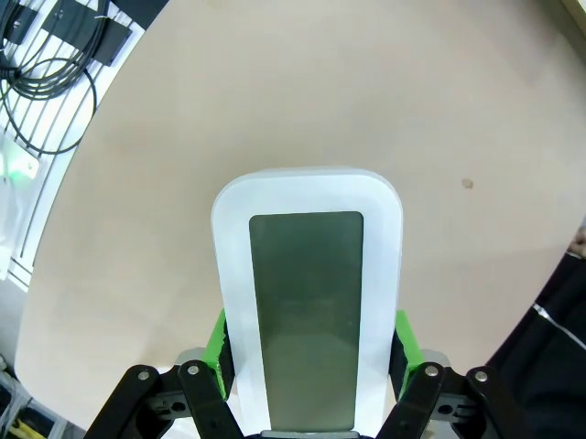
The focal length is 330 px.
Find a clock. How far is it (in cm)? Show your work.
Location: (306, 292)
Opposite edges: (224, 300), (396, 302)
Span in pixels = √((396 - 224)² + (302 - 300)²) = 172 px
Physical span ≈ 6.1 cm
Depth = focal length × physical span / span in pixels = 330 × 6.1 / 172 = 11.7 cm
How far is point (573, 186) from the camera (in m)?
0.355
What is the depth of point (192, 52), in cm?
26.2
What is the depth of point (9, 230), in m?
0.401
